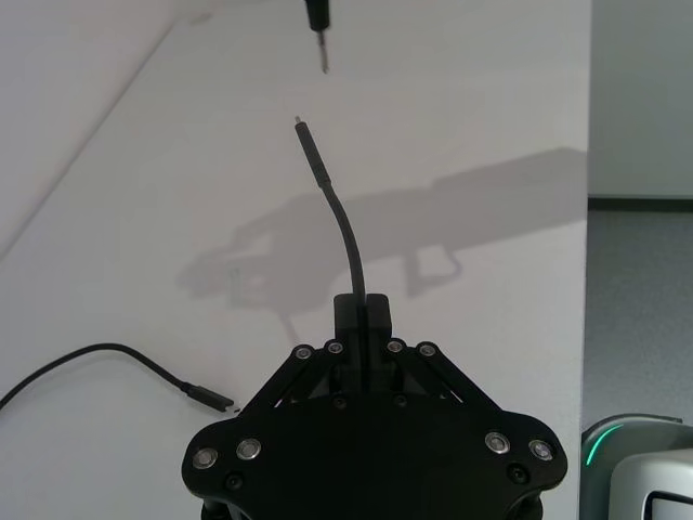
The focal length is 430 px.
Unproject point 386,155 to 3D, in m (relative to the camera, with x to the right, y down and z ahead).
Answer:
(0.034, -0.090, 0.363)

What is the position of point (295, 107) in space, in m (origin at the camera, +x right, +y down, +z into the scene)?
(-0.051, -0.157, 0.433)

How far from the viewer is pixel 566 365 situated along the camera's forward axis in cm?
24.1

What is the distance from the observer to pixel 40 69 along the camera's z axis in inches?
17.70

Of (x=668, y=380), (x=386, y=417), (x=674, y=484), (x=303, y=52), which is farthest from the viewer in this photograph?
(x=668, y=380)

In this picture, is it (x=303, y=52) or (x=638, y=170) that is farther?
(x=638, y=170)

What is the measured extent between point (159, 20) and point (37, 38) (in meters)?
0.197

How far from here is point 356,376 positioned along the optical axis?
5.51 inches

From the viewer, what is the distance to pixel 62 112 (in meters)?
0.476

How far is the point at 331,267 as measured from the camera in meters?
0.309

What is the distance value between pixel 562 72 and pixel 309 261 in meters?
0.293

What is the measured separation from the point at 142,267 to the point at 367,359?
0.852 feet

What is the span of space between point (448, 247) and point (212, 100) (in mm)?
322

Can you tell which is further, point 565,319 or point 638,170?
point 638,170

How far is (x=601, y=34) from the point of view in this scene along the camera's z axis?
0.867 meters

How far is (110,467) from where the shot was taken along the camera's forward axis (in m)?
0.266

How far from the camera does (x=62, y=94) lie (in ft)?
1.557

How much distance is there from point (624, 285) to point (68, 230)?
1.200 m

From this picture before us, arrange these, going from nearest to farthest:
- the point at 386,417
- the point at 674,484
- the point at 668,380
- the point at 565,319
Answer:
the point at 386,417 → the point at 565,319 → the point at 674,484 → the point at 668,380

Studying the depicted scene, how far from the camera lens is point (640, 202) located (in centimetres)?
123.4

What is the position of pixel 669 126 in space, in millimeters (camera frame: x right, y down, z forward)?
(755, -316, 981)

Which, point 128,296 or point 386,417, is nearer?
point 386,417

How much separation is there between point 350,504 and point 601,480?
923mm
